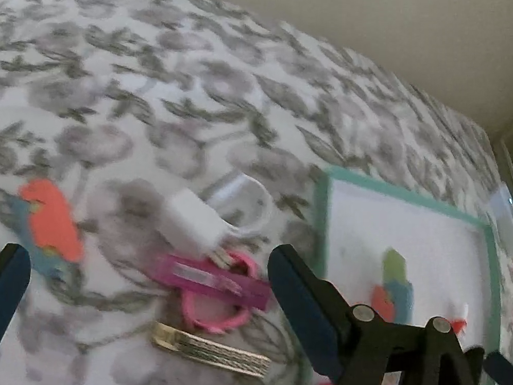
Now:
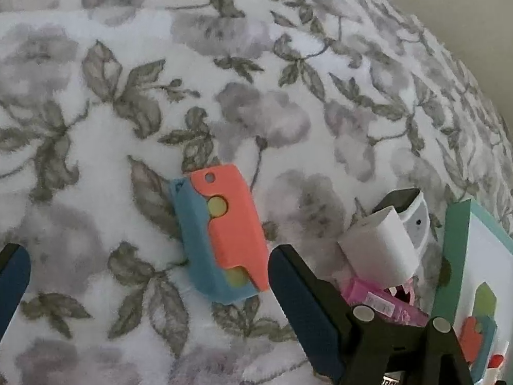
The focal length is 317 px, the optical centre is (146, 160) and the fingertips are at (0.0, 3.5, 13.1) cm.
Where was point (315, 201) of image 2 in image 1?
[133, 200]
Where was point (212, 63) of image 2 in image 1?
[56, 115]
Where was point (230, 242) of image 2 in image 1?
[42, 229]
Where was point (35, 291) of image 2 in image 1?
out of view
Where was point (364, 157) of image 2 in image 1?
[192, 159]
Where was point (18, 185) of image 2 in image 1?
out of view
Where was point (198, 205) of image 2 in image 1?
[23, 207]
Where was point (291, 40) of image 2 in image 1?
[119, 83]
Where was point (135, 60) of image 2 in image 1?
[3, 124]
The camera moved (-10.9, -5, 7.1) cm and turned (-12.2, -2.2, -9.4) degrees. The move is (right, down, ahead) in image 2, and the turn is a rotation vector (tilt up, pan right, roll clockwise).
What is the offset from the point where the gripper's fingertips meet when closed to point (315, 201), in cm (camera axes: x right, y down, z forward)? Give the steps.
Match in image 1: (133, 200)
Lens distortion: too large to triangulate
Estimated depth ≈ 18.1 cm
Right of the camera ≈ 10.8 cm
Down from the camera ≈ 2.6 cm
From the fingertips = (right, down, depth) − fingertips = (10.8, 2.6, 18.1) − (0.0, 3.5, 13.1) = (10.8, -0.9, 5.0) cm
Between the fingers? no
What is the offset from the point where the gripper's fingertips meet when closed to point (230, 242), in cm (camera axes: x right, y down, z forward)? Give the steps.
Match in image 1: (42, 229)
Lens distortion: small
With the camera's turn undone = (42, 229) rotated by (12.2, 2.2, 9.4) degrees = (53, 144)
Shift in x = 53 − 230 = -177 px
Pixels from centre = 53 − 146 = -93 px
Depth = (focal length × move right − pixels from centre × move ahead) ÷ shift = (317 × (-10.9) − (-93) × 7.1) ÷ (-177) = (-3455.3 − (-660.3)) ÷ (-177) = -2795 ÷ (-177) = 15.8 cm
Right of the camera ≈ 4.4 cm
Down from the camera ≈ 4.3 cm
From the fingertips = (right, down, depth) − fingertips = (4.4, 4.3, 15.8) − (0.0, 3.5, 13.1) = (4.4, 0.8, 2.7) cm
Between the fingers? no
